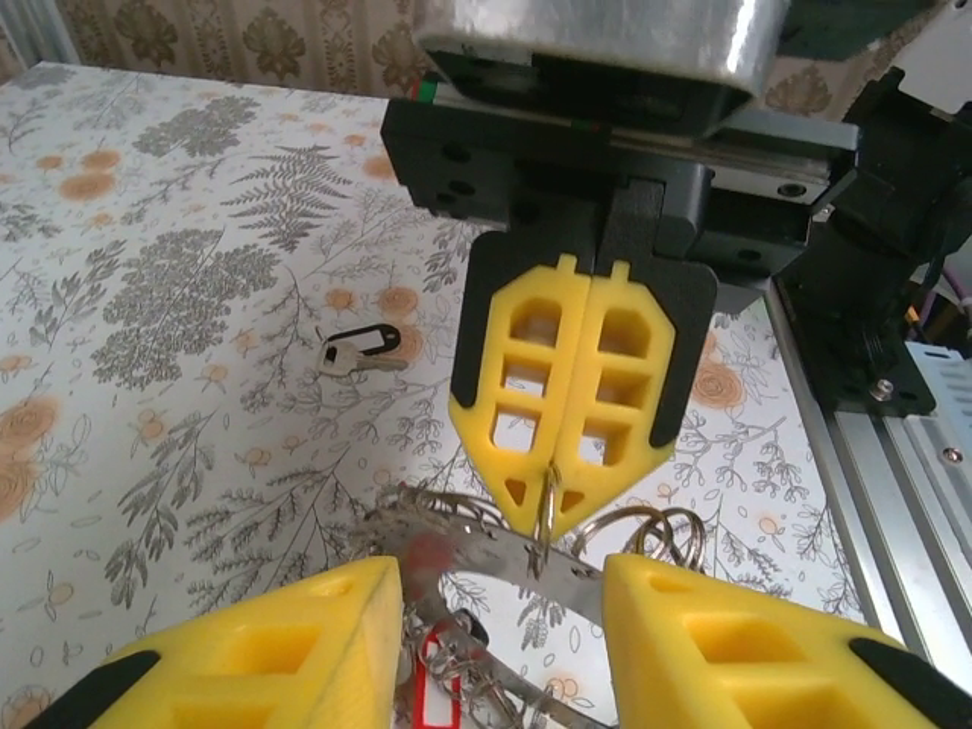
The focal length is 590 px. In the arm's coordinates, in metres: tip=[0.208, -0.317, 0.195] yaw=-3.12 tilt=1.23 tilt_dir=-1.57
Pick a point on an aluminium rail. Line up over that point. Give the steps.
Aluminium rail: pixel (896, 456)
Going straight down, the gripper lands: below the image
Error right in the image ≈ 0.244 m
Error up in the image ≈ 0.160 m
Image right, in the arm's axes = (cos(yaw), sin(yaw)) = (cos(-3.12), sin(-3.12)) = (-1.000, -0.022)
Image up, in the arm's axes = (-sin(yaw), cos(yaw)) = (0.022, -1.000)
Move = error right * image right + error up * image up = 0.244 * (-1.000, -0.022) + 0.160 * (0.022, -1.000) = (-0.240, -0.165) m
Target = tip + move = (0.208, -0.317) + (-0.240, -0.165) = (-0.032, -0.482) m
Length of the move = sqrt((-0.240)^2 + (-0.165)^2) = 0.291 m
Lined up to begin with (within 0.02 m)? 0.291 >= 0.02, so no
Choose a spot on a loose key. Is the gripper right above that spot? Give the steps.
Loose key: pixel (360, 348)
Going straight down, the gripper lands: below the image
Error right in the image ≈ -0.076 m
Error up in the image ≈ 0.227 m
Image right, in the arm's axes = (cos(yaw), sin(yaw)) = (cos(-3.12), sin(-3.12)) = (-1.000, -0.022)
Image up, in the arm's axes = (-sin(yaw), cos(yaw)) = (0.022, -1.000)
Move = error right * image right + error up * image up = -0.076 * (-1.000, -0.022) + 0.227 * (0.022, -1.000) = (0.081, -0.225) m
Target = tip + move = (0.208, -0.317) + (0.081, -0.225) = (0.289, -0.542) m
Length of the move = sqrt(0.081^2 + (-0.225)^2) = 0.239 m
Lined up (within 0.02 m)? 0.239 >= 0.02, so no
